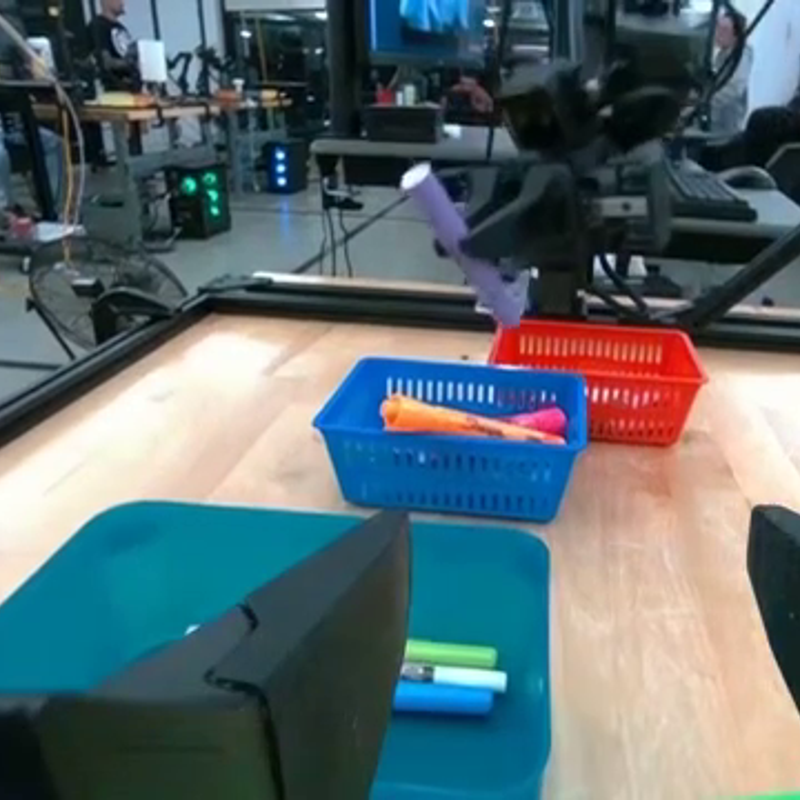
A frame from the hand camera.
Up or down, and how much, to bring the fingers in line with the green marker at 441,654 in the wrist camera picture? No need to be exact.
137 mm down relative to the gripper axis.

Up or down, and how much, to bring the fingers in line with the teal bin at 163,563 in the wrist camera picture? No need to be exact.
110 mm down relative to the gripper axis.

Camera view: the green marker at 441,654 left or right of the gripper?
Left.

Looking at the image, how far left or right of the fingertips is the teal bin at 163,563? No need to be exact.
Estimate: 157 mm left.

